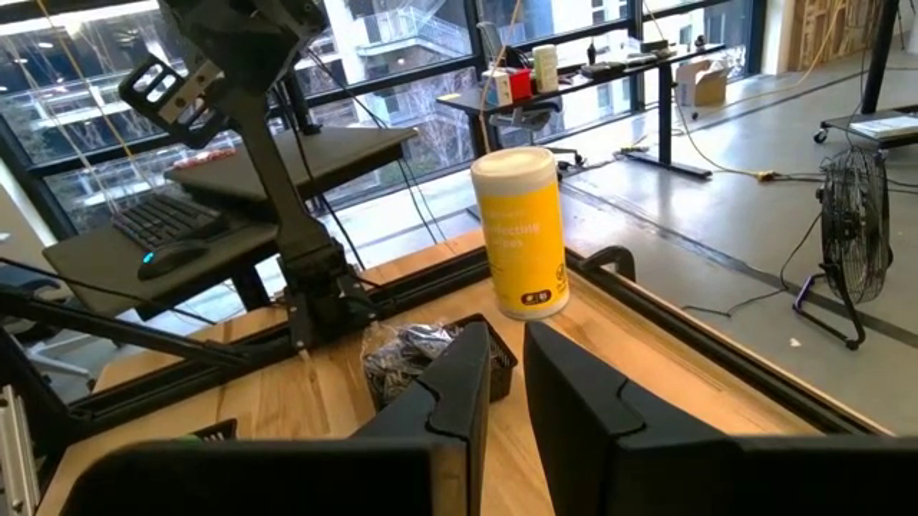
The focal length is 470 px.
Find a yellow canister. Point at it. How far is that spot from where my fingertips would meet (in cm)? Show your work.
Where the fingertips would meet: pixel (513, 337), depth: about 10.9 cm
Yellow canister: pixel (514, 174), depth: about 54.6 cm
Ahead = object depth - fingertip depth = 54.6 - 10.9 = 43.7 cm
Right of the fingertips: about 4.3 cm
Down from the fingertips: about -11.7 cm
Distance = sqrt(ahead^2 + right^2 + down^2) = sqrt(43.7^2 + 4.3^2 + (-11.7)^2) = 45.4 cm
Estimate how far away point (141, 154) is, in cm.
316.3
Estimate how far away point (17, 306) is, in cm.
51.6
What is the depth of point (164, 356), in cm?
71.8
